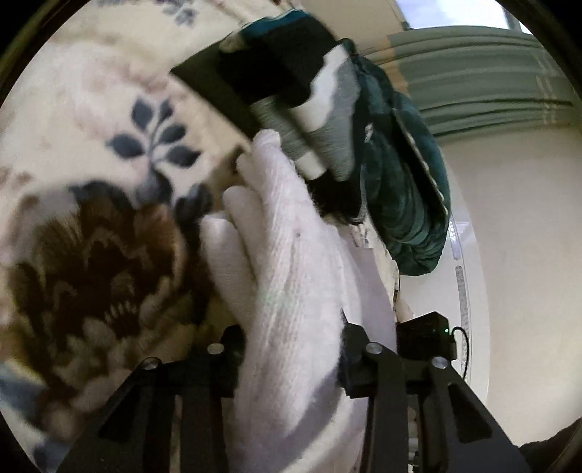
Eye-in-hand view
Q: Say whether the spot at column 253, row 421 is located less than 40 mm from the camera that shot this.
A: no
Q: Estimate how far the spot at column 253, row 421 lies from the spot at column 343, row 386 in the physical scene.
A: 35 mm
Q: Which is at less depth: the spot at column 179, row 193 or the spot at column 313, row 82?
A: the spot at column 179, row 193
